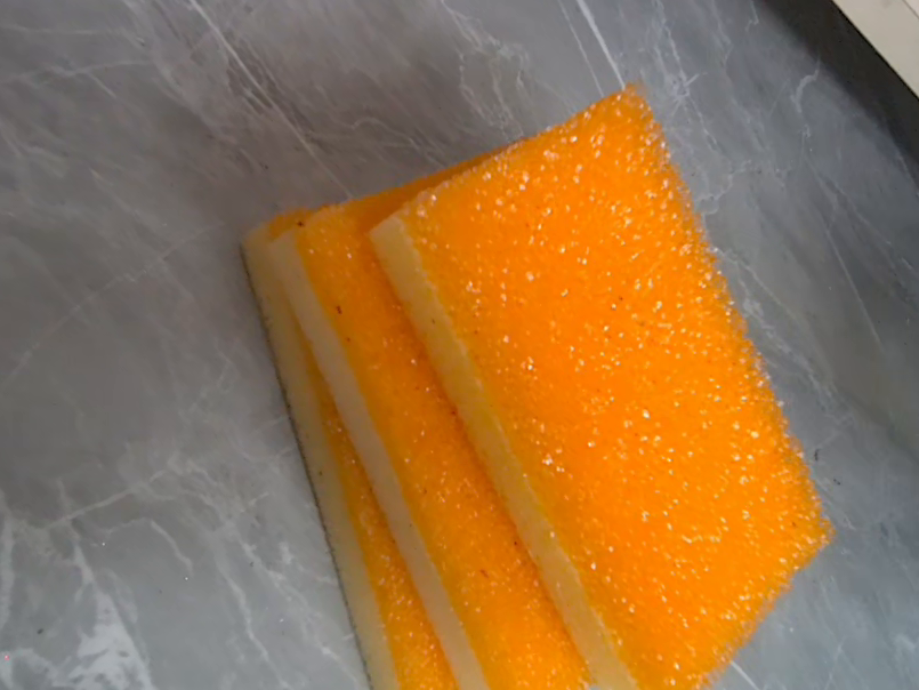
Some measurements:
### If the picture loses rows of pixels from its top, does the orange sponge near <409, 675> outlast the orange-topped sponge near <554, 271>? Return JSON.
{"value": "yes"}

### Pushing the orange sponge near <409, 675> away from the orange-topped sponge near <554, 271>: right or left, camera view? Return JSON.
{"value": "left"}

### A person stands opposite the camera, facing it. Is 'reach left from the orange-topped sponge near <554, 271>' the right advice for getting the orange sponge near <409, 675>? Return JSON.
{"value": "no"}

